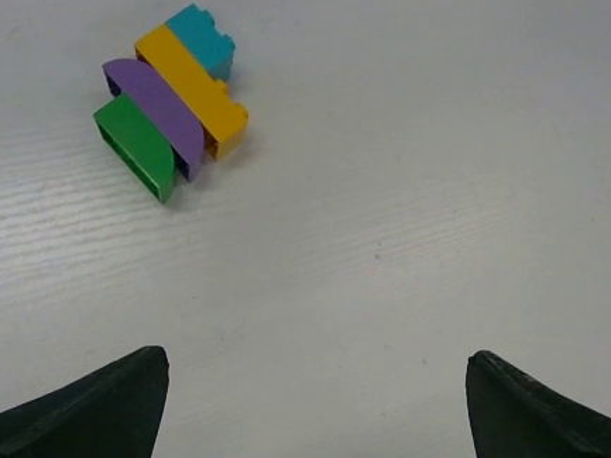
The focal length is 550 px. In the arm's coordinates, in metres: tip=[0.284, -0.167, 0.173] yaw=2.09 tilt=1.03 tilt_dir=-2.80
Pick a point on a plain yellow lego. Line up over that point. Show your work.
Plain yellow lego: pixel (205, 95)
Going straight down, the gripper lands at: (239, 362)
Gap right in the picture ≈ -0.025 m
Gap up in the picture ≈ 0.132 m
Picture right, in the arm's axes = (cos(yaw), sin(yaw)) = (cos(2.09), sin(2.09)) = (-0.496, 0.868)
Picture up, in the arm's axes = (-sin(yaw), cos(yaw)) = (-0.868, -0.496)
Move = gap right · picture right + gap up · picture up = -0.025 · (-0.496, 0.868) + 0.132 · (-0.868, -0.496) = (-0.102, -0.087) m
Goal = tip + move = (0.284, -0.167) + (-0.102, -0.087) = (0.182, -0.254) m
Distance to move = √((-0.102)² + (-0.087)²) = 0.134 m
Lined up to begin with (within 0.02 m)? 0.134 ≥ 0.02, so no
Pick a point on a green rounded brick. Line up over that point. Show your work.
Green rounded brick: pixel (123, 126)
Going straight down, the gripper lands at: (239, 362)
Gap right in the picture ≈ -0.063 m
Gap up in the picture ≈ 0.112 m
Picture right, in the arm's axes = (cos(yaw), sin(yaw)) = (cos(2.09), sin(2.09)) = (-0.496, 0.868)
Picture up, in the arm's axes = (-sin(yaw), cos(yaw)) = (-0.868, -0.496)
Move = gap right · picture right + gap up · picture up = -0.063 · (-0.496, 0.868) + 0.112 · (-0.868, -0.496) = (-0.066, -0.110) m
Goal = tip + move = (0.284, -0.167) + (-0.066, -0.110) = (0.218, -0.277) m
Distance to move = √((-0.066)² + (-0.110)²) = 0.128 m
Lined up to begin with (within 0.02 m)? 0.128 ≥ 0.02, so no
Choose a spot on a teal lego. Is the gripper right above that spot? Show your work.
Teal lego: pixel (192, 24)
Going straight down, the gripper lands at: (239, 362)
Gap right in the picture ≈ -0.033 m
Gap up in the picture ≈ 0.168 m
Picture right, in the arm's axes = (cos(yaw), sin(yaw)) = (cos(2.09), sin(2.09)) = (-0.496, 0.868)
Picture up, in the arm's axes = (-sin(yaw), cos(yaw)) = (-0.868, -0.496)
Move = gap right · picture right + gap up · picture up = -0.033 · (-0.496, 0.868) + 0.168 · (-0.868, -0.496) = (-0.129, -0.112) m
Goal = tip + move = (0.284, -0.167) + (-0.129, -0.112) = (0.155, -0.279) m
Distance to move = √((-0.129)² + (-0.112)²) = 0.171 m
Lined up (within 0.02 m)? 0.171 ≥ 0.02, so no
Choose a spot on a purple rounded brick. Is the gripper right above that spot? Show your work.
Purple rounded brick: pixel (133, 78)
Going straight down, the gripper lands at: (239, 362)
Gap right in the picture ≈ -0.059 m
Gap up in the picture ≈ 0.136 m
Picture right, in the arm's axes = (cos(yaw), sin(yaw)) = (cos(2.09), sin(2.09)) = (-0.496, 0.868)
Picture up, in the arm's axes = (-sin(yaw), cos(yaw)) = (-0.868, -0.496)
Move = gap right · picture right + gap up · picture up = -0.059 · (-0.496, 0.868) + 0.136 · (-0.868, -0.496) = (-0.089, -0.119) m
Goal = tip + move = (0.284, -0.167) + (-0.089, -0.119) = (0.195, -0.286) m
Distance to move = √((-0.089)² + (-0.119)²) = 0.149 m
Lined up (within 0.02 m)? 0.149 ≥ 0.02, so no
